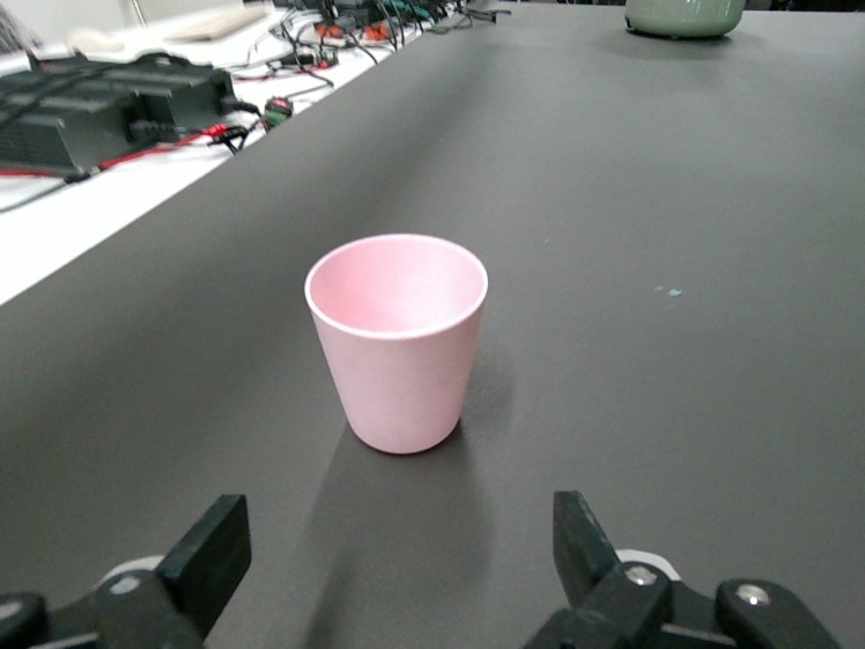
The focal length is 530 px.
Determine the physical width of the cup at (395,340).
=> approx. 6.9 cm
Work out how long the cup at (395,340) is.
=> approx. 10.0 cm
